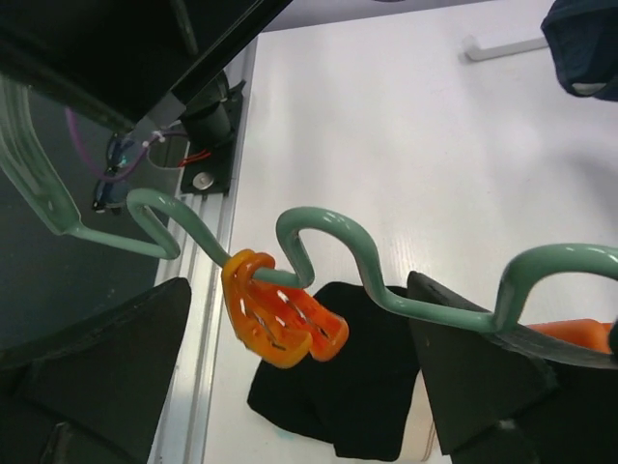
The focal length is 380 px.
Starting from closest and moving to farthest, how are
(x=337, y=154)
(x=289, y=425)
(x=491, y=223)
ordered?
(x=289, y=425), (x=491, y=223), (x=337, y=154)

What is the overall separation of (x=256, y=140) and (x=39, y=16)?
0.51m

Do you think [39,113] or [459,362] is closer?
[459,362]

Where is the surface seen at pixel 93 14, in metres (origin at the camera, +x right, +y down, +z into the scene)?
(-0.038, -0.038, 0.065)

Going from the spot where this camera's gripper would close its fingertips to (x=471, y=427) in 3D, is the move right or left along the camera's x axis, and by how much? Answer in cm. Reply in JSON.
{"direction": "right", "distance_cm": 4.3}

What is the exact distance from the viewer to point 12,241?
1.702ft

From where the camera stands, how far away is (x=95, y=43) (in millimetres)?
69

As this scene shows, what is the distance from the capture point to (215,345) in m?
0.41

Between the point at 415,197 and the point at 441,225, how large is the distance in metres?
0.05

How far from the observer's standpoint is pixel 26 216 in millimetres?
539

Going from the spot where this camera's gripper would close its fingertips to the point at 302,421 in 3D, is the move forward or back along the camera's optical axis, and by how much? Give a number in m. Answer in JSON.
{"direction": "forward", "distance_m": 0.181}

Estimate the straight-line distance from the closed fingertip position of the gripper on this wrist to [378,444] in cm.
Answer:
21.1

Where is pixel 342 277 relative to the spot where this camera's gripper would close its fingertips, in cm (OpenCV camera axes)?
(4.0, 2.8, 27.4)

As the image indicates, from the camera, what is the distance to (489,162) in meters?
0.47

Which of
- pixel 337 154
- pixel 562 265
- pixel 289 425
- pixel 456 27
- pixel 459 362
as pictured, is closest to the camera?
pixel 562 265

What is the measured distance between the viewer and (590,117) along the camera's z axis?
0.48m

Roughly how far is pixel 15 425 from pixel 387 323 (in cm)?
28.5

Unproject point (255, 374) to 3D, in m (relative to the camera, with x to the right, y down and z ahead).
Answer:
(-0.053, 0.132, 0.359)

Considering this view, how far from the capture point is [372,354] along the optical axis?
12.14 inches

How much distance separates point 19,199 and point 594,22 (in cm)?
71.4

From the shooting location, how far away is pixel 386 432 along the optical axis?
0.29 m

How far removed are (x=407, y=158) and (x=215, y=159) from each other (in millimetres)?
260

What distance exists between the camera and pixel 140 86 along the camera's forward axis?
8.3 centimetres

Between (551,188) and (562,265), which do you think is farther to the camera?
(551,188)

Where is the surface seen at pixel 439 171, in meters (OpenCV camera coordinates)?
(0.160, -0.079, 0.475)

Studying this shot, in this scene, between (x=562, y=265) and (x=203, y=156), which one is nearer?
(x=562, y=265)

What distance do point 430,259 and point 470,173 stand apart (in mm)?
130
